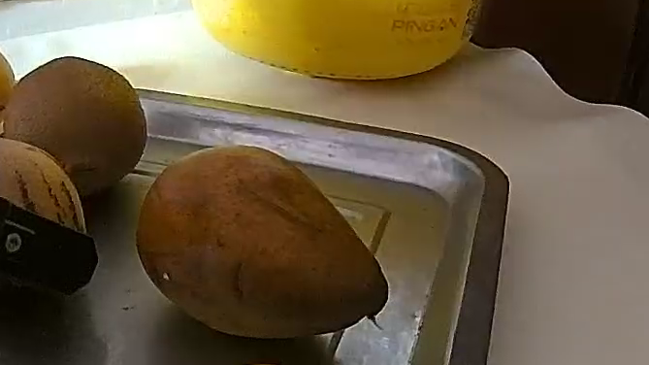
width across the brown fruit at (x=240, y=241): 6 centimeters.
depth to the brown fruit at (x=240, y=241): 18 centimeters.
